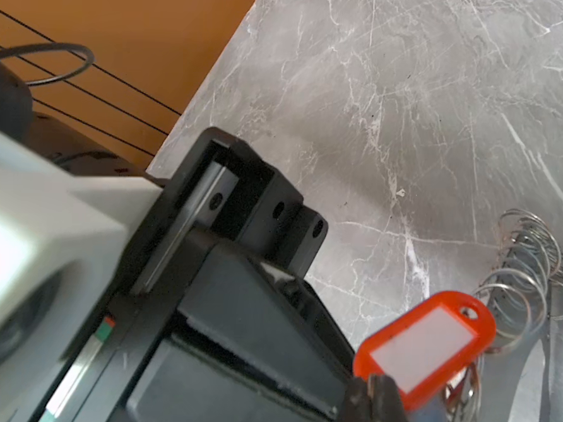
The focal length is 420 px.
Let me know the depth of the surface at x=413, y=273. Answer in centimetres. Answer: Roughly 28.7cm.
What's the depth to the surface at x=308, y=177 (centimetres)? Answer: It's roughly 39.4cm from the lens.
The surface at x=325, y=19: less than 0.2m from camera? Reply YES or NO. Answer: NO
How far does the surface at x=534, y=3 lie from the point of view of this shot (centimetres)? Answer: It's 27.3cm away.
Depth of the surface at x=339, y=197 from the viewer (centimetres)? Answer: About 36.0cm.
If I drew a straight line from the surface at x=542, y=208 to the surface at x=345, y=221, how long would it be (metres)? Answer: About 0.154m.
